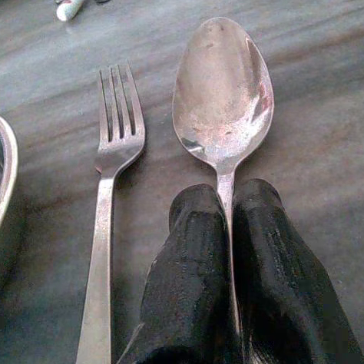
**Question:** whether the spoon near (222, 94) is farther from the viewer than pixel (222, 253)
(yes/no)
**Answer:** Yes

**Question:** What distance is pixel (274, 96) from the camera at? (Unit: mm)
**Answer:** 131

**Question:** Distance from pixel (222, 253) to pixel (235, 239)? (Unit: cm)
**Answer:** 1.8

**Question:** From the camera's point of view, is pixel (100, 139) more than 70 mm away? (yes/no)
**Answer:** Yes

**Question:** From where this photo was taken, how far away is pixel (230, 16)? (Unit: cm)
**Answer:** 18.2

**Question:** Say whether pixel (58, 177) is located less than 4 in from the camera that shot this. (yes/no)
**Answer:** No

